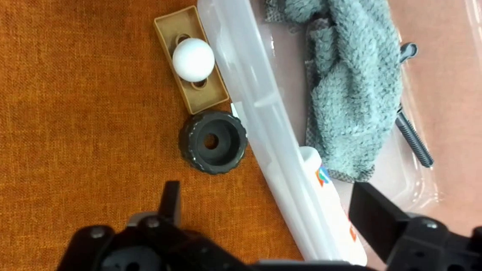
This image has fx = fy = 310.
Suppose the dark threaded rod seen at (x=414, y=138) gets flicked horizontally so it crosses the whole picture before leaving. Does it go left or right? Answer: Left.
After rotating this photo by 360 degrees, is the white ball seen at (x=193, y=60) to the right or left of the white bottle seen at (x=334, y=209)? Answer: Left.
Suppose the picture is reflected across a vertical line. Would the white ball seen at (x=193, y=60) then sit to the left or right of the white bottle seen at (x=334, y=209)? Answer: Right.
